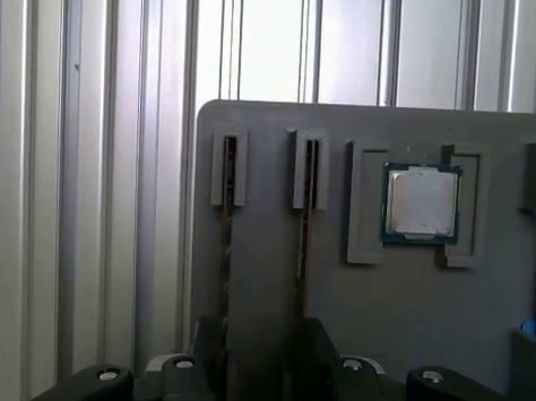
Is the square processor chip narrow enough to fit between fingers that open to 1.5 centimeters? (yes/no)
no
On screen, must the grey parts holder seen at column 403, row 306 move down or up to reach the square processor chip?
up
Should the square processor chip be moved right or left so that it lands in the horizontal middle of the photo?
left
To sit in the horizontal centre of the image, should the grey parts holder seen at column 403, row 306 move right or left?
left
